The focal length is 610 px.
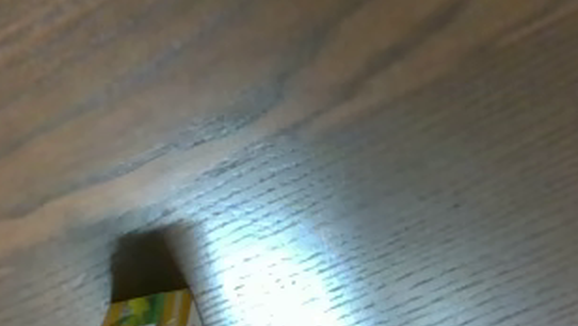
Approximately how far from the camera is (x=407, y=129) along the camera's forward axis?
238 millimetres

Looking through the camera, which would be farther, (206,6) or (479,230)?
(479,230)

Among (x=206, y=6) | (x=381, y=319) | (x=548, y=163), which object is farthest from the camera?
(x=381, y=319)

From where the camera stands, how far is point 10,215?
0.802 feet

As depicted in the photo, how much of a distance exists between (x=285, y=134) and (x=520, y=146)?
89 mm

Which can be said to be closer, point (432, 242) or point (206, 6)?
point (206, 6)

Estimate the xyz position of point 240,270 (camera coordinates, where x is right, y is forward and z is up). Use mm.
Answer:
(-21, 256, -45)

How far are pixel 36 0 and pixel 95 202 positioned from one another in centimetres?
8.2

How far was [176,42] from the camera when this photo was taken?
0.223 meters

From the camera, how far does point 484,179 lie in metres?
0.246

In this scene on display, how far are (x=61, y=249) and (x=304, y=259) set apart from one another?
10.3 cm

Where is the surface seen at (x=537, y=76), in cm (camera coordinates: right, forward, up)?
(8.9, 23.3, 3.1)

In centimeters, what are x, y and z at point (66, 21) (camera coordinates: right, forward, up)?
(-8.2, 21.9, 5.2)

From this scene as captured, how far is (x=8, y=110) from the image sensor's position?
0.751 feet

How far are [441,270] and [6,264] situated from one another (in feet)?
0.605

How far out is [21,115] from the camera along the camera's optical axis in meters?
0.230

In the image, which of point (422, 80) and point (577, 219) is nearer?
point (422, 80)

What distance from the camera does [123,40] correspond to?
222 millimetres

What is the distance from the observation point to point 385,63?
9.02 inches

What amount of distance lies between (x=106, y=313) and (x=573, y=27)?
215 millimetres

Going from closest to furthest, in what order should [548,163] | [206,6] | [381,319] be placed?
1. [206,6]
2. [548,163]
3. [381,319]

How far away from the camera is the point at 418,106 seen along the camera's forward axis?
0.235 meters

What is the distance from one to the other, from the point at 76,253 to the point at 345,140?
122mm
